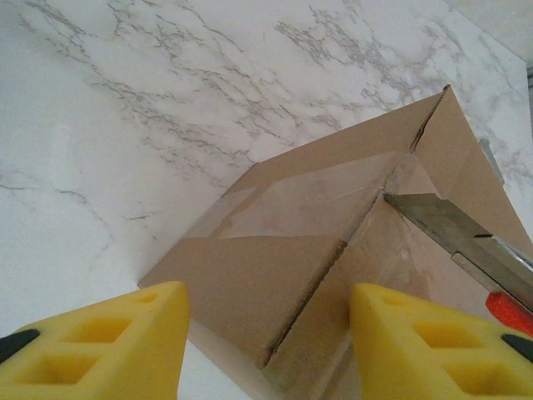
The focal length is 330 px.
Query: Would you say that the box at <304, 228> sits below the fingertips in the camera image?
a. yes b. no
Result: b. no
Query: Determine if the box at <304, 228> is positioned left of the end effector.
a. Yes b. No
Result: b. No
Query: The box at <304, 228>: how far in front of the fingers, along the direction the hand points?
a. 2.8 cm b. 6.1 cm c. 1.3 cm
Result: a. 2.8 cm
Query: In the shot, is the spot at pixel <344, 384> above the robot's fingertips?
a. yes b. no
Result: b. no
